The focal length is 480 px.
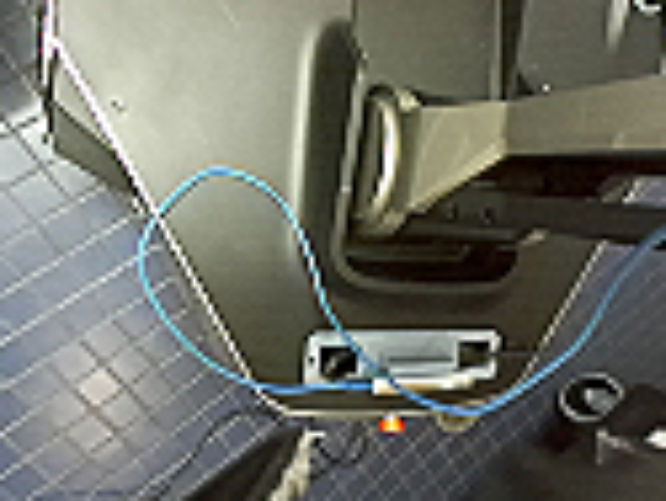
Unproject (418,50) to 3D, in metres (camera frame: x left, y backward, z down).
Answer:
(-0.087, -0.485, -0.202)

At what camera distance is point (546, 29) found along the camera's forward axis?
503 mm

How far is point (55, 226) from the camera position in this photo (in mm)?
604

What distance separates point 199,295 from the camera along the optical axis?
0.399 m

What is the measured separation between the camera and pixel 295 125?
41.5 cm

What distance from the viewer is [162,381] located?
0.684 metres

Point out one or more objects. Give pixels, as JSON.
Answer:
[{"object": "thin blue cable", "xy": [221, 173]}]

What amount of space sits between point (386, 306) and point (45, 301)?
1.449 feet

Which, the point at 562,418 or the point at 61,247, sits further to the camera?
the point at 562,418

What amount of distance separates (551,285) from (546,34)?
0.273 meters

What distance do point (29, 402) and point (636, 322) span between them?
1125 millimetres

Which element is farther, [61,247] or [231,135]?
[61,247]

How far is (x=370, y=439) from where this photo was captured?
82.7 cm

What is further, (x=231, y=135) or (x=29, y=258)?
(x=29, y=258)

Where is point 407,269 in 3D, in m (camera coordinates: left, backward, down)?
(-0.072, -0.458, 0.018)

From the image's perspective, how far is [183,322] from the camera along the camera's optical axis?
2.206 ft

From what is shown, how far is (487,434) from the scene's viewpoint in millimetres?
887

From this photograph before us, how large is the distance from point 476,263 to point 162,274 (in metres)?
0.409
